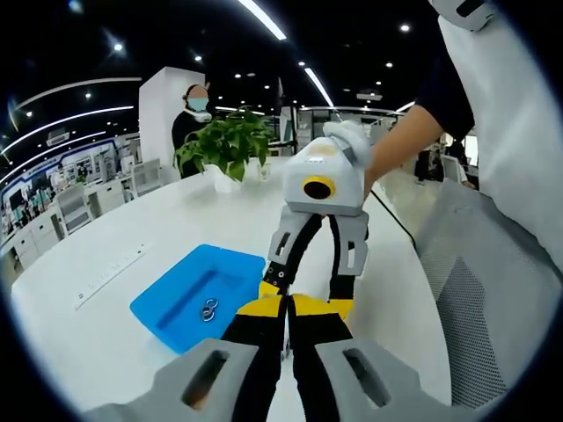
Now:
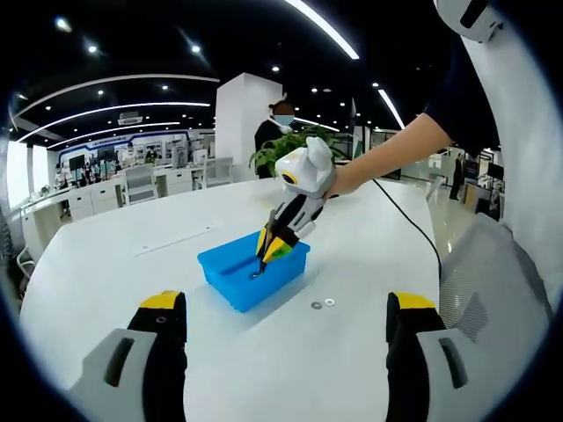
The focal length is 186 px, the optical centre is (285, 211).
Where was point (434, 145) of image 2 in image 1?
moved
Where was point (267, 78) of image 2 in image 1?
[190, 69]
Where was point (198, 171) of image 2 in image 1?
[128, 180]
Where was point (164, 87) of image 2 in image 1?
[88, 95]
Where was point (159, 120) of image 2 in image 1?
[85, 132]
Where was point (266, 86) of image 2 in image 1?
[187, 78]
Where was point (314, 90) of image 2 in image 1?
[238, 75]
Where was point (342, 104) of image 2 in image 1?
[267, 86]
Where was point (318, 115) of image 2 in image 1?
[243, 101]
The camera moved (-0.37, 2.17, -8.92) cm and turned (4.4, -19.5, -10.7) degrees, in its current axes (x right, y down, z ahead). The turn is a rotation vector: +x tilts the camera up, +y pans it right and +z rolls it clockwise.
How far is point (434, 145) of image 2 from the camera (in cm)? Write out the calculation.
Match in image 1: it moved, so can't triangulate
Estimated depth ≈ 21.9 cm
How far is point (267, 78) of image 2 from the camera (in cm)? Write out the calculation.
Match in image 1: (190, 69)
Lens distortion: too large to triangulate
Estimated depth ≈ 327.4 cm
